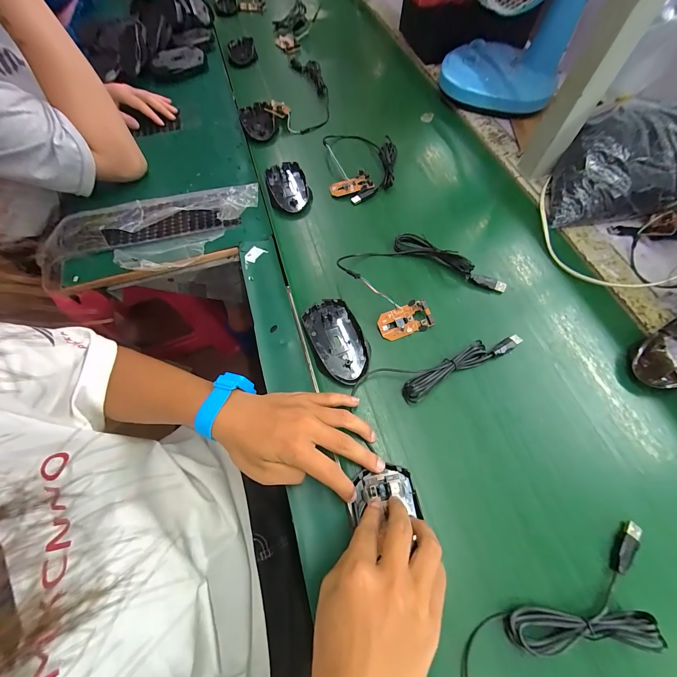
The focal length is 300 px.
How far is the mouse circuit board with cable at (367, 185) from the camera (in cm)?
50.3
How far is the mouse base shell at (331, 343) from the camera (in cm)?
36.0
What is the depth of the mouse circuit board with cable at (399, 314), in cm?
39.2
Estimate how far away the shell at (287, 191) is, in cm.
48.5
